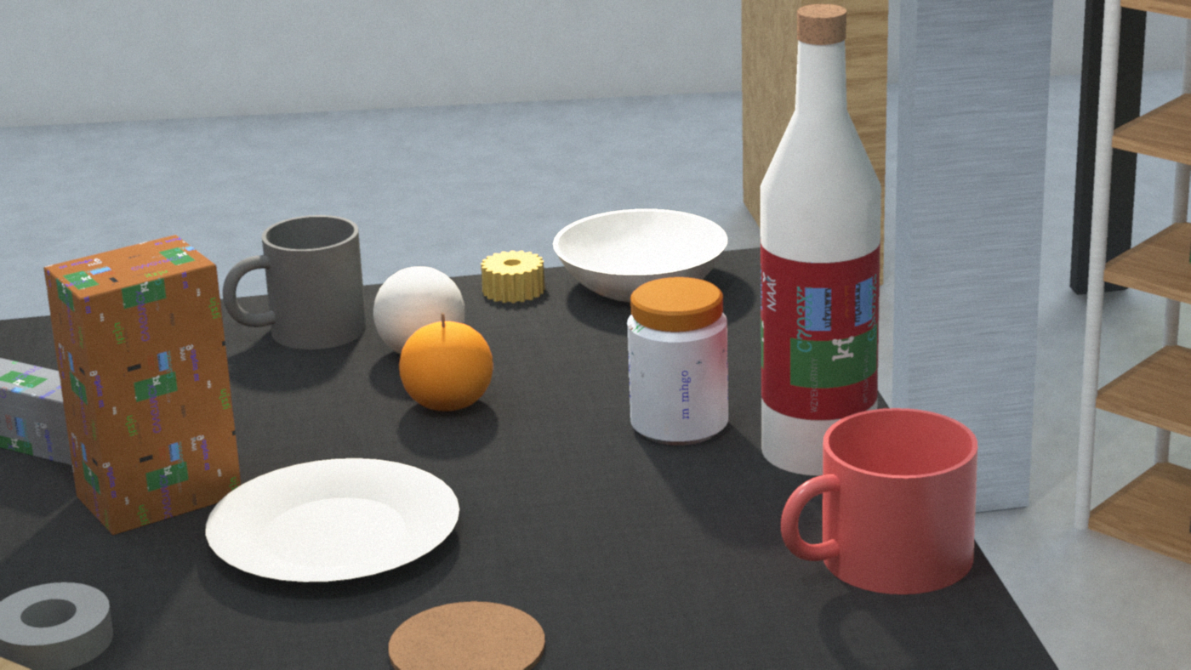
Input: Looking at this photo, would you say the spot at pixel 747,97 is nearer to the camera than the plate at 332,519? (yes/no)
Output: no
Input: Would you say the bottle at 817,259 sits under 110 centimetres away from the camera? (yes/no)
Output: no
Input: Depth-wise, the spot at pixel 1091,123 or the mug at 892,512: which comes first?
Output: the mug at 892,512
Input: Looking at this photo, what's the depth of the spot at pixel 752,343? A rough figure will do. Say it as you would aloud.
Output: one hundred sixty-seven centimetres
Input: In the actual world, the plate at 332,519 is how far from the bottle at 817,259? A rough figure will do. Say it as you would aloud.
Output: thirty-five centimetres
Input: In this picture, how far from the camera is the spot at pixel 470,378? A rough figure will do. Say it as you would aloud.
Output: one hundred fifty-six centimetres
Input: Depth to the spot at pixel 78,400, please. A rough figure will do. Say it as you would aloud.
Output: one hundred forty-three centimetres
